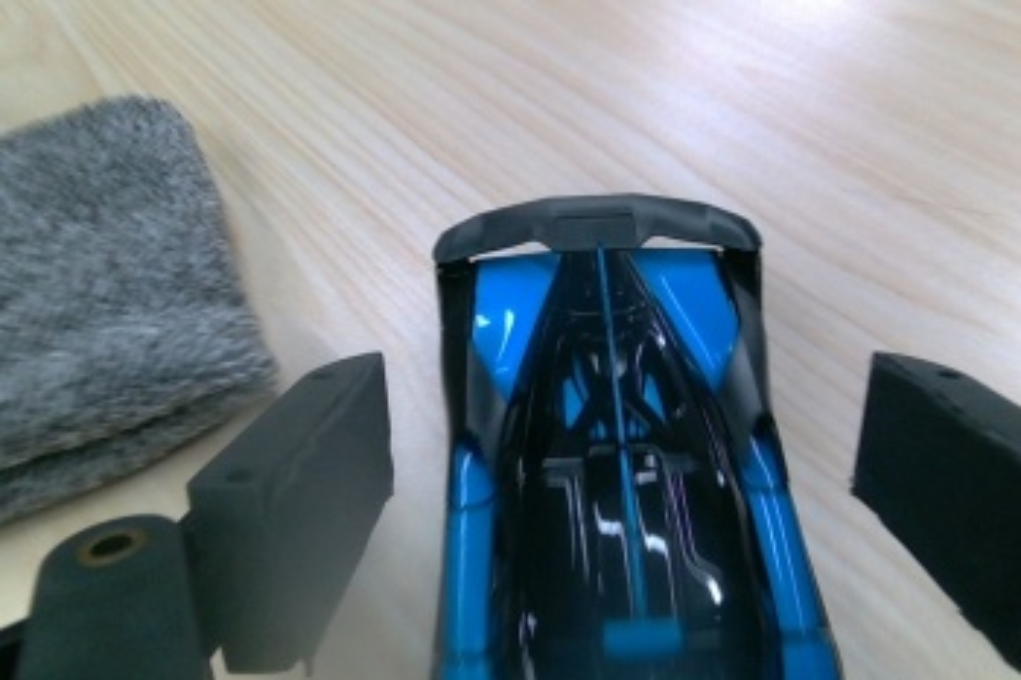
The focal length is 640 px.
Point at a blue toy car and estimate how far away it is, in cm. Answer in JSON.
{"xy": [631, 590], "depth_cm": 9.7}
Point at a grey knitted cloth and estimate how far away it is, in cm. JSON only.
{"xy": [112, 357], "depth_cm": 13.0}
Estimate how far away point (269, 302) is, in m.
0.164
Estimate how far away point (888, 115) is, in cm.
20.6
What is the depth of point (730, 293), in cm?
13.0
